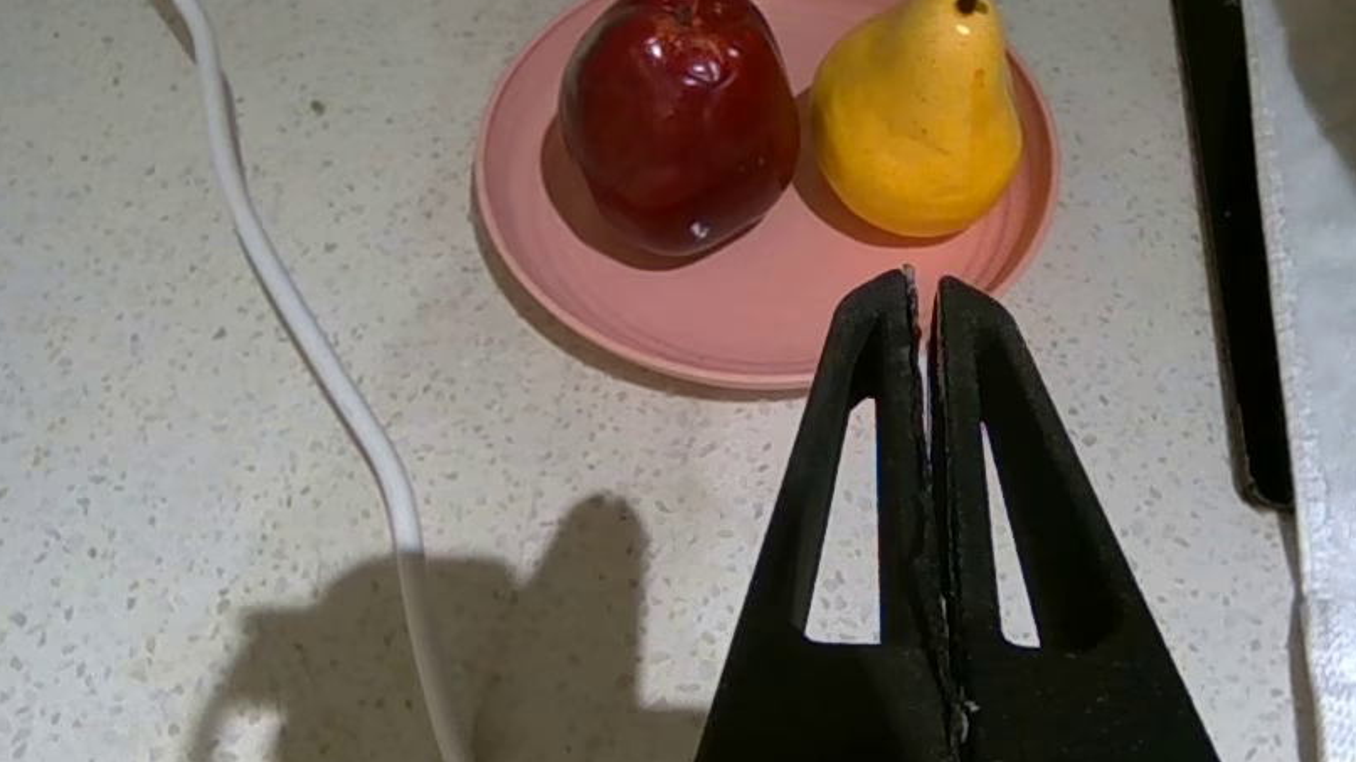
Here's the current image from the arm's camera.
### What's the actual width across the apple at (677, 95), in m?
0.068 meters

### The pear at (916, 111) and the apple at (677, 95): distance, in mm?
71 millimeters

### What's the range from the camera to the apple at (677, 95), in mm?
310 millimeters

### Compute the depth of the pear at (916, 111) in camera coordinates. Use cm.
32.6 centimeters

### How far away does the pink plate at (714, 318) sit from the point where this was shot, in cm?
34.4 centimeters

